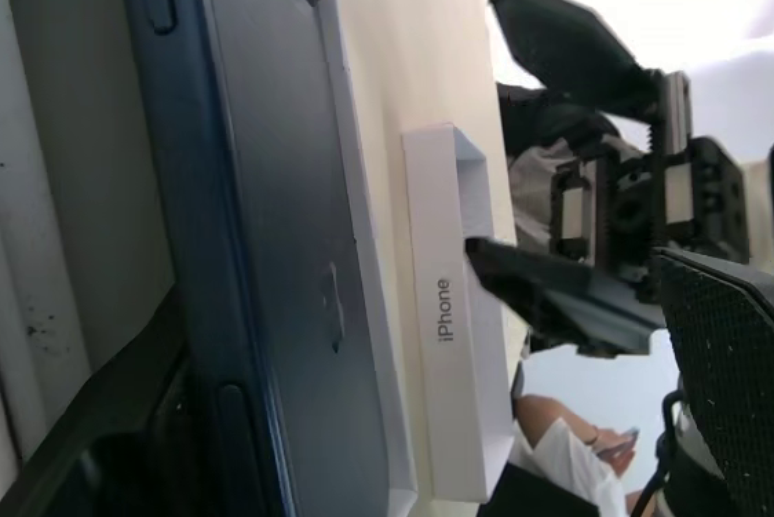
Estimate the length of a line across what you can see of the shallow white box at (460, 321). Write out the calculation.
True size ≈ 19.1 cm
Endpoints: (444, 124), (476, 500)
Size in the image = √((476 - 444)² + (500 - 124)²) = 377 px
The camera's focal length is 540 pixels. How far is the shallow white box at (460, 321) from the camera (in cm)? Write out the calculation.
Depth = focal length · true size / size in the image = 540 · 19.1 / 377 = 27.4 cm
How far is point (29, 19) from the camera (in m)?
0.08
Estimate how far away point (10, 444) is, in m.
0.07
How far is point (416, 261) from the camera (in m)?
0.28
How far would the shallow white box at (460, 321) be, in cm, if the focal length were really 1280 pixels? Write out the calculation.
Depth = focal length · true size / size in the image = 1280 · 19.1 / 377 = 64.8 cm
